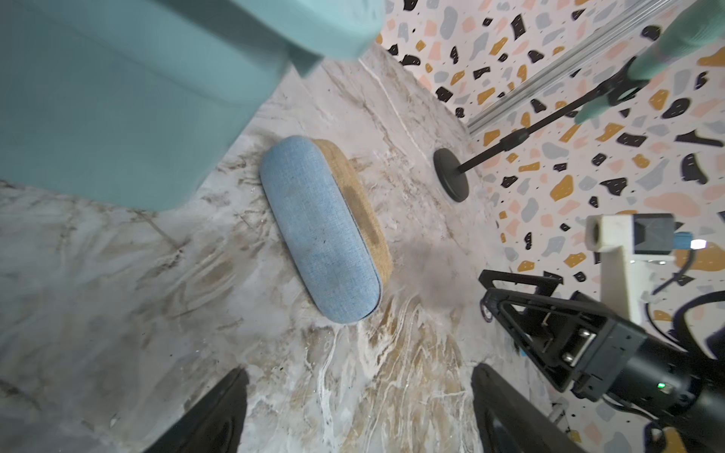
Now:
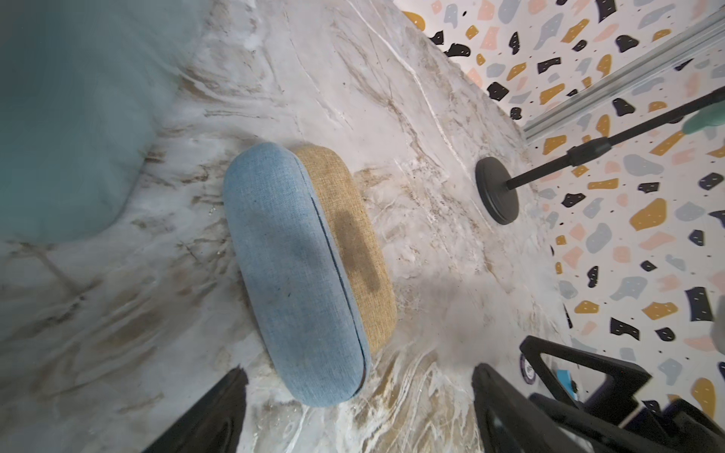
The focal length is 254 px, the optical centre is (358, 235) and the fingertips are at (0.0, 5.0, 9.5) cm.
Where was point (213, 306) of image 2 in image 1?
[264, 258]
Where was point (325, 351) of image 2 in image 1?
[354, 277]
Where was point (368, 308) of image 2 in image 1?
[374, 255]
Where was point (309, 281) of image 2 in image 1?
[339, 229]
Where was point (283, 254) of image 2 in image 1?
[318, 213]
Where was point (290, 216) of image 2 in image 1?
[321, 185]
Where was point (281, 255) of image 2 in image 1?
[316, 214]
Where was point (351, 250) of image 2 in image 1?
[357, 214]
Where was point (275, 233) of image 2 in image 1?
[310, 198]
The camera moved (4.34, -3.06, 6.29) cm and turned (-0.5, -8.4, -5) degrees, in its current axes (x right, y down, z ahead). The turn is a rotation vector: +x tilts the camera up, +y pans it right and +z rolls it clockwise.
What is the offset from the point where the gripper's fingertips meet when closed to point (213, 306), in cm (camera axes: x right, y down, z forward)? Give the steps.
In image 1: (264, 258)
Lens distortion: small
With the camera's turn undone = (264, 258) rotated by (0.5, 8.4, 5) degrees = (303, 249)
Disparity in x = 303 - 213 = 90 px
Pixels from centre = 303 - 358 = -55 px
Depth = (focal length * move right - pixels from centre * move ahead) / disparity = (254 * 4.34 - (-55) * 6.29) / 90 = (1102.36 - (-345.95)) / 90 = 1448.31 / 90 = 16.1 cm
Right of the camera: about -9.2 cm
Down from the camera: about 4.2 cm
From the fingertips = (right, down, depth) - fingertips = (-9.2, 4.2, 16.1) - (0.0, 5.0, 9.5) = (-9.2, -0.8, 6.6) cm
Would the fingertips close on that exact spot? no
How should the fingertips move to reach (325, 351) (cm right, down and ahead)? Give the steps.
In image 1: (354, 277)
Lens distortion: small
With the camera's turn undone = (354, 277) rotated by (0.5, 8.4, 5) degrees = (388, 276)
Disparity in y = 276 - 351 = -75 px
Pixels from centre = 276 - 235 = 41 px
Depth = (focal length * move down - pixels from centre * move ahead) / disparity = (254 * (-3.06) - 41 * 6.29) / (-75) = (-777.24 - 257.89) / (-75) = -1035.13 / (-75) = 13.8 cm
Right of the camera: about -1.8 cm
Down from the camera: about 5.9 cm
From the fingertips = (right, down, depth) - fingertips = (-1.8, 5.9, 13.8) - (0.0, 5.0, 9.5) = (-1.8, 0.9, 4.3) cm
Would the fingertips close on that exact spot? no
